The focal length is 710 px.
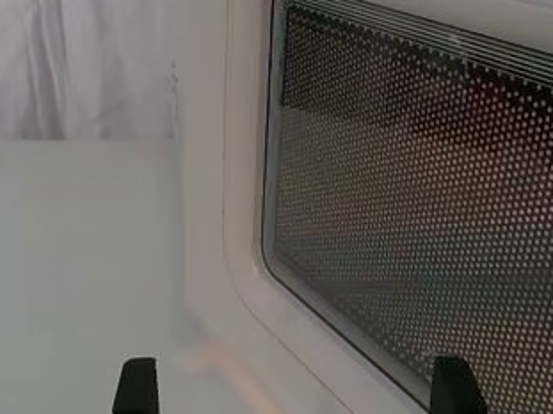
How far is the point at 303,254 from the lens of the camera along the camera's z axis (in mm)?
279

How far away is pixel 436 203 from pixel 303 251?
0.077 metres

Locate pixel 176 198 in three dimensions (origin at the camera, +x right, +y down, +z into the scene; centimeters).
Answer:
(-7.4, -0.7, 52.6)

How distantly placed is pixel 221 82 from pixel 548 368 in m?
0.166

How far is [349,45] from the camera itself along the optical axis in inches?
8.87

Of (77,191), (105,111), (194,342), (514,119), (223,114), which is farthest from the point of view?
(105,111)

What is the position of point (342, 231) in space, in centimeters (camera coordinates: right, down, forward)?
(2.3, 0.8, 25.5)

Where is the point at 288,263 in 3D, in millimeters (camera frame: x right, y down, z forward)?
(5, 22, 289)

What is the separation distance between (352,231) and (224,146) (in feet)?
0.260

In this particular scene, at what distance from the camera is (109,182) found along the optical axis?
0.546 metres

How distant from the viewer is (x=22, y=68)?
64.3 centimetres

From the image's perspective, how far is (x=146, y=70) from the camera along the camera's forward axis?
2.169 feet

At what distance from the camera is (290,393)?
310 millimetres

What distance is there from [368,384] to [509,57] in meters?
0.133

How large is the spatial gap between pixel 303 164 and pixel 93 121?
458mm

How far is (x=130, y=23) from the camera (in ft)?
2.093

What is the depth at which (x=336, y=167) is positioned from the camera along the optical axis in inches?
9.77

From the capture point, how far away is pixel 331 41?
9.12 inches

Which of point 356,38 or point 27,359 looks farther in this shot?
point 27,359

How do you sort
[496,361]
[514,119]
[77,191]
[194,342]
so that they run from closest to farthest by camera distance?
1. [514,119]
2. [496,361]
3. [194,342]
4. [77,191]

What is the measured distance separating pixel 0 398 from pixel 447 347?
0.222 metres

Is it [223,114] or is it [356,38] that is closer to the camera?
[356,38]

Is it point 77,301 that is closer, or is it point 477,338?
point 477,338
